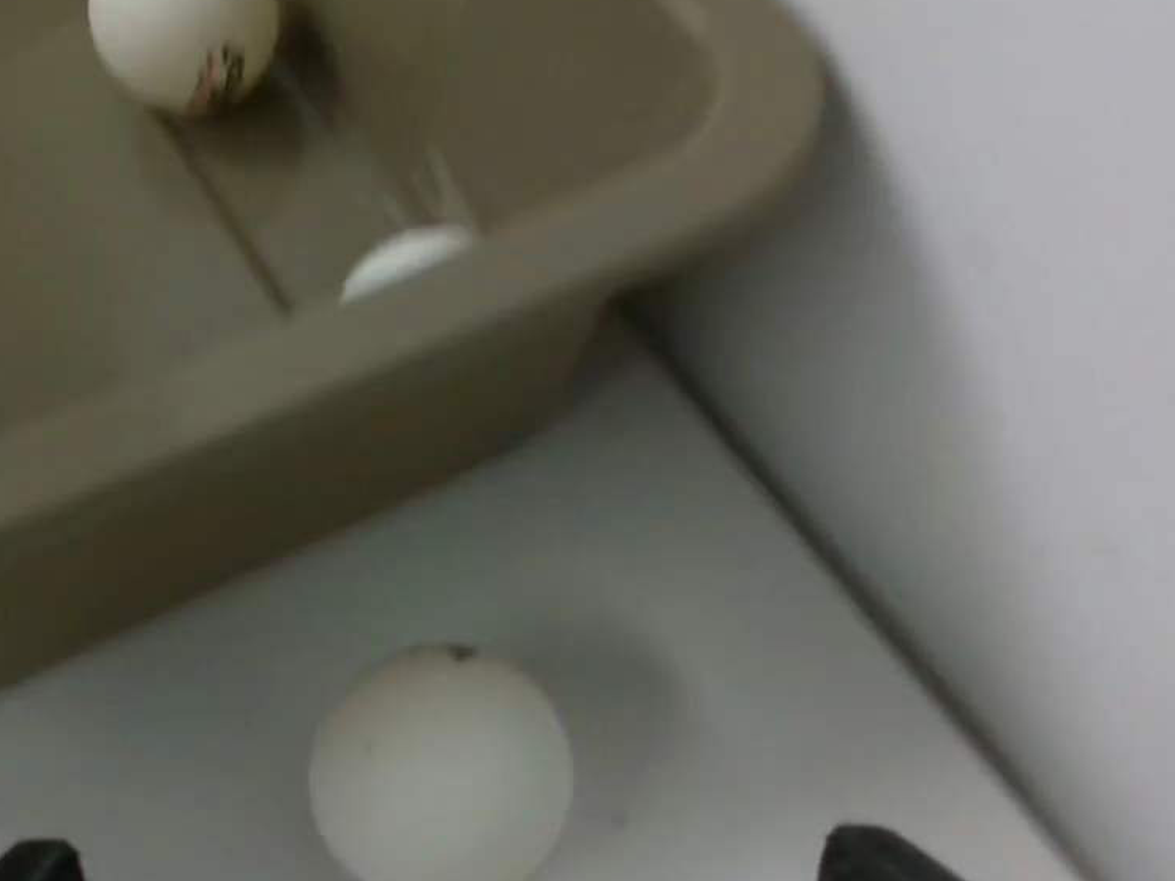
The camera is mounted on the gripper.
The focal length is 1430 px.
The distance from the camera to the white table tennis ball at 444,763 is 204mm.
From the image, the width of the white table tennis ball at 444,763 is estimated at 38mm.
